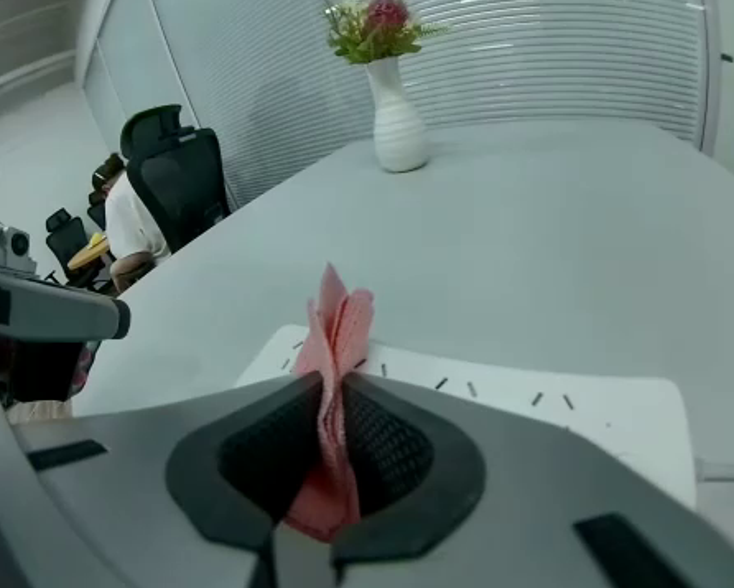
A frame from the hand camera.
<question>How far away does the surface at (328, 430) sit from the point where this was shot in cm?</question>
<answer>approximately 10.7 cm</answer>
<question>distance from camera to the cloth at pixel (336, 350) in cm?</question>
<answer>approximately 10.6 cm</answer>
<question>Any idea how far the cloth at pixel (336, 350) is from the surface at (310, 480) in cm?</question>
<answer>approximately 6.5 cm</answer>
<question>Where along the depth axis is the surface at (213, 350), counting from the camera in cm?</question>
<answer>approximately 19.9 cm</answer>
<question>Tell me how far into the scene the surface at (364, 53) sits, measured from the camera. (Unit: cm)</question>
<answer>approximately 29.3 cm</answer>
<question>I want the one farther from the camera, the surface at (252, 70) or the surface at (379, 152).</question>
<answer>the surface at (252, 70)</answer>
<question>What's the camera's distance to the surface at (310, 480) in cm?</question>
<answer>approximately 10.3 cm</answer>
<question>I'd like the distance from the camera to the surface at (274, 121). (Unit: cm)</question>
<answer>approximately 94.7 cm</answer>
